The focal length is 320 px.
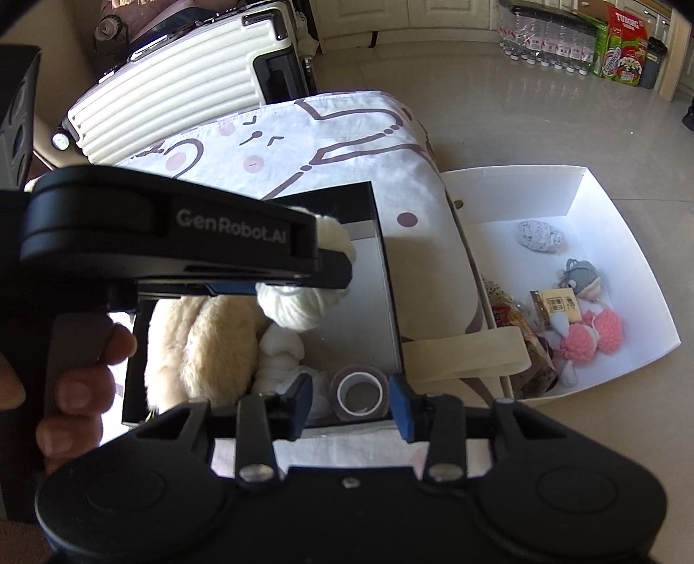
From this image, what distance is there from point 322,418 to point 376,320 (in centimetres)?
8.0

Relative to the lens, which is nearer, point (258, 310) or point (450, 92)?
point (258, 310)

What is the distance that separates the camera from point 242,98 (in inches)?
17.68

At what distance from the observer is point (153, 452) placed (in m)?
0.056

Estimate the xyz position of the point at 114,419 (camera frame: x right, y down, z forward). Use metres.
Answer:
(-0.240, 0.117, 0.251)

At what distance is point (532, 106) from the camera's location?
685mm

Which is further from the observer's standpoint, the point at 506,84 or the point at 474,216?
the point at 506,84

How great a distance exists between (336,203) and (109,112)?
0.530 meters

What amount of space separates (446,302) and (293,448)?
0.169 metres

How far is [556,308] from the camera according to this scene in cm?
37.7

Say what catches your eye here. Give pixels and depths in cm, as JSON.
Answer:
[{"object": "ribbed cream suitcase", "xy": [187, 90], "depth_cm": 41.1}, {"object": "tan tagged packet", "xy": [557, 306], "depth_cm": 37.9}, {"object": "cream strap", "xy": [464, 352], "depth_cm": 23.6}]

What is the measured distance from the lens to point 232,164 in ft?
1.314

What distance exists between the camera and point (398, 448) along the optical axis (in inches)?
8.21

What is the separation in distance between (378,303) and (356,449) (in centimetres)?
10.9

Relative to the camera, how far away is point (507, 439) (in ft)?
0.220

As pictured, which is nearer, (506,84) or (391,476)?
(391,476)

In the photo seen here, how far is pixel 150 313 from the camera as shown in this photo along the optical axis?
22.4cm

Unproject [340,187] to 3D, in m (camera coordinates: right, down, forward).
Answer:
(-0.008, -0.091, 0.242)
